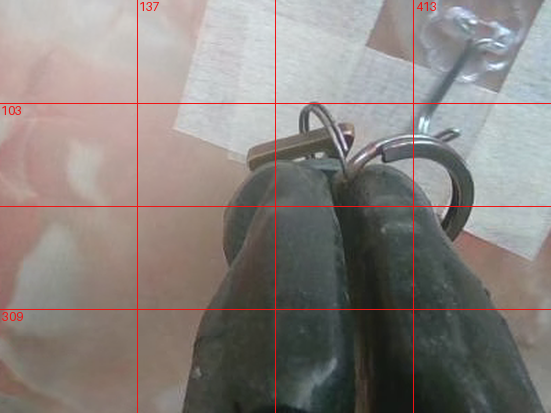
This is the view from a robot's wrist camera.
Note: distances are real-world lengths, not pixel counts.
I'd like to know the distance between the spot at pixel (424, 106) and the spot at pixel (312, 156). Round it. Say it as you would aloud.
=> three centimetres
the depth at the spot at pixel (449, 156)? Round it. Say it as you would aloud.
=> thirteen centimetres
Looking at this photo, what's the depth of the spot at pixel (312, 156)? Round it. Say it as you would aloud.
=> thirteen centimetres
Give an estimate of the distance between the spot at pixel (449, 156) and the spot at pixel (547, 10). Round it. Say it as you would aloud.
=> four centimetres
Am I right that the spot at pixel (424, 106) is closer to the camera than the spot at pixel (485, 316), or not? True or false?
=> false
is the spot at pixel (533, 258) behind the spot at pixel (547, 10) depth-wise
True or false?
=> true
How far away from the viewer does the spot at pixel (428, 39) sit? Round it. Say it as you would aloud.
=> twelve centimetres
